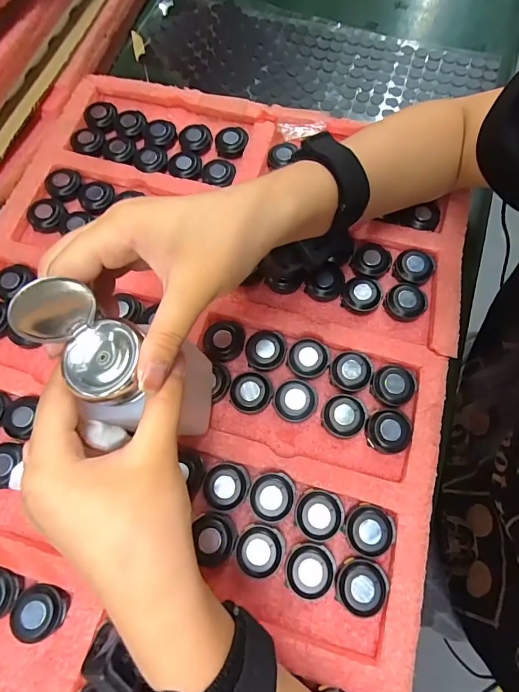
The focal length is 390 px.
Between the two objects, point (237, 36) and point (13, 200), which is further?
point (237, 36)

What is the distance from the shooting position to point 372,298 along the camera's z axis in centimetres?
29.3

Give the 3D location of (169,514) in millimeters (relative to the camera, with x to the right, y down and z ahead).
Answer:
(-36, 67, 164)

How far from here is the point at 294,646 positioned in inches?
9.24

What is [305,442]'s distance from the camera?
0.908 ft

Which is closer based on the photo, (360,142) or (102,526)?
(102,526)

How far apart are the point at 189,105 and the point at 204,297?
28.6 centimetres

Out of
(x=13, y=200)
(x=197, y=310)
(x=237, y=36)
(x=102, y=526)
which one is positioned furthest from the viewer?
(x=237, y=36)

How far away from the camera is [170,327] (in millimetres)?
174

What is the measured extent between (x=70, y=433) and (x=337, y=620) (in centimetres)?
19.5

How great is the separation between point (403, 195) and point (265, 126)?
15.6 cm

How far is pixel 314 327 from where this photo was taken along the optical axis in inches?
11.47

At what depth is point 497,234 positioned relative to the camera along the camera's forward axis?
1.491 feet

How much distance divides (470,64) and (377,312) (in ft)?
1.02

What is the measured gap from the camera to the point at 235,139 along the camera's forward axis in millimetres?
346

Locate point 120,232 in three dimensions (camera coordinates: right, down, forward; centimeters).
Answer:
(-5.9, -4.9, 16.5)

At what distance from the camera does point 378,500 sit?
10.06 inches

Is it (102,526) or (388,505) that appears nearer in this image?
(102,526)

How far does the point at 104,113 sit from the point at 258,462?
0.34 m

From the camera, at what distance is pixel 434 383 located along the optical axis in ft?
0.90

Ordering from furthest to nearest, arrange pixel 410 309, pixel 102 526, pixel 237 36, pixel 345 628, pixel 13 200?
1. pixel 237 36
2. pixel 13 200
3. pixel 410 309
4. pixel 345 628
5. pixel 102 526

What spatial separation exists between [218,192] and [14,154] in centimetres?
26.3

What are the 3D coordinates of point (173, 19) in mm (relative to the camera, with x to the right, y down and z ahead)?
(-97, -369, 426)
